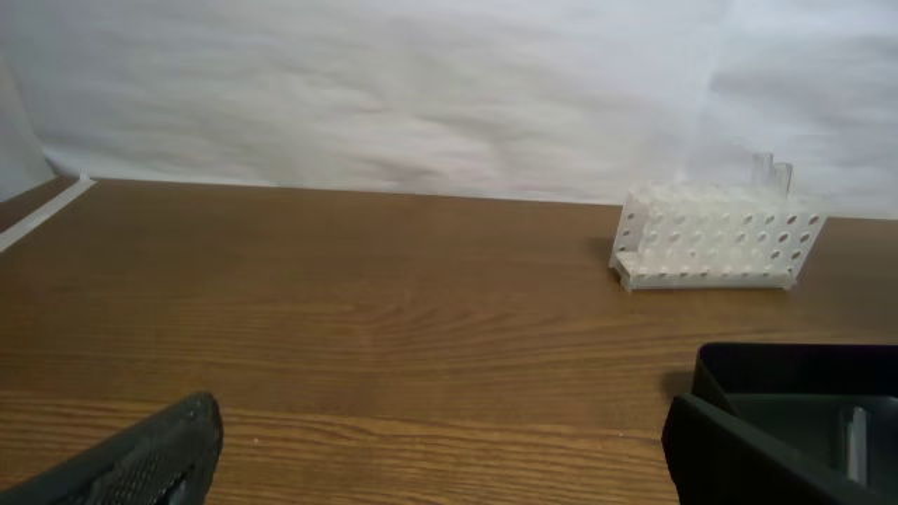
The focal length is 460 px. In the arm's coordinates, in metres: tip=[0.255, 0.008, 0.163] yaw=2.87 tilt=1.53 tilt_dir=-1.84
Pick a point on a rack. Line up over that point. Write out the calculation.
Rack: pixel (717, 239)
Where the gripper would land: below the picture
Error right in the picture ≈ 0.249 m
Error up in the picture ≈ 0.338 m
Picture right, in the arm's axes = (cos(yaw), sin(yaw)) = (cos(2.87), sin(2.87)) = (-0.963, 0.268)
Picture up, in the arm's axes = (-sin(yaw), cos(yaw)) = (-0.268, -0.963)
Move = error right × picture right + error up × picture up = 0.249 × (-0.963, 0.268) + 0.338 × (-0.268, -0.963) = (-0.330, -0.259) m
Goal = tip + move = (0.255, 0.008) + (-0.330, -0.259) = (-0.075, -0.251) m
Distance to move = √((-0.330)² + (-0.259)²) = 0.420 m
Lined up to begin with (within 0.02 m)? 0.420 ≥ 0.02, so no
